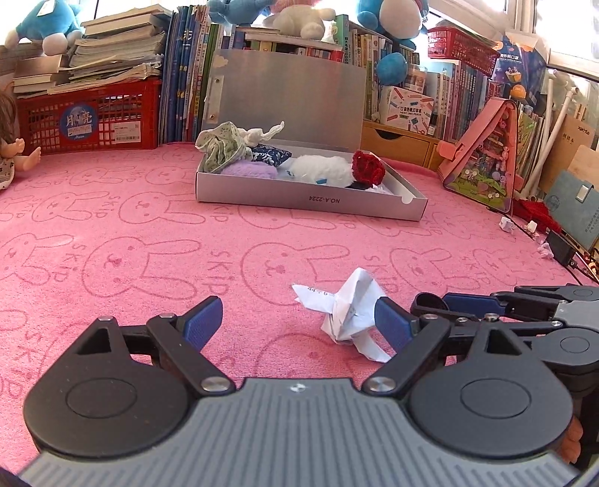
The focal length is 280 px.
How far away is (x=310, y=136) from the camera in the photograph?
52.9 cm

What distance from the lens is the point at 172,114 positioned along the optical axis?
47.8cm

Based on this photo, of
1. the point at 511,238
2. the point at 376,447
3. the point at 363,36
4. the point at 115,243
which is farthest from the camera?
the point at 363,36

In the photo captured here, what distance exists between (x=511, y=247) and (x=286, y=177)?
0.38 meters

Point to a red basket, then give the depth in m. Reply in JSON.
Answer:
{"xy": [90, 120], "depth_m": 0.418}

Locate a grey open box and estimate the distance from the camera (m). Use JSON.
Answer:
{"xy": [300, 193], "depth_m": 0.319}

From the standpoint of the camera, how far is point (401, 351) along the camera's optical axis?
0.07 meters

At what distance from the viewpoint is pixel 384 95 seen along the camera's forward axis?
0.58m

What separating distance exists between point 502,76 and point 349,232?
83.8 centimetres

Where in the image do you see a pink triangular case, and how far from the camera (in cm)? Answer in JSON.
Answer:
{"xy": [483, 157], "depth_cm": 49.8}

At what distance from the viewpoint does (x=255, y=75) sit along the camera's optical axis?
1.574ft

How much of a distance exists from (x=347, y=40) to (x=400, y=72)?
0.449 feet

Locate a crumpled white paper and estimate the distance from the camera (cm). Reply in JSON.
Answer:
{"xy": [350, 313], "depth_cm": 16.1}

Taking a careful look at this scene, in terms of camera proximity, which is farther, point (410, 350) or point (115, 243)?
point (115, 243)

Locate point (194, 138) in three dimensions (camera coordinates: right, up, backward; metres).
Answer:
(-0.211, 0.197, -0.516)

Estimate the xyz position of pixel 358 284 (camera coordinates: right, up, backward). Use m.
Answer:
(0.037, -0.030, -0.168)

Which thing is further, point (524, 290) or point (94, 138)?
point (94, 138)

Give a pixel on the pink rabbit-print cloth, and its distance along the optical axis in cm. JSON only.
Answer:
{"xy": [150, 244], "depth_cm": 22.8}

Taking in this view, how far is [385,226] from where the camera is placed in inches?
13.35

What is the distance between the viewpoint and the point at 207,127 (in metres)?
0.48

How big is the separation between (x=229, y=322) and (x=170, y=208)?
0.17m

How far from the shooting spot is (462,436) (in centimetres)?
3.7
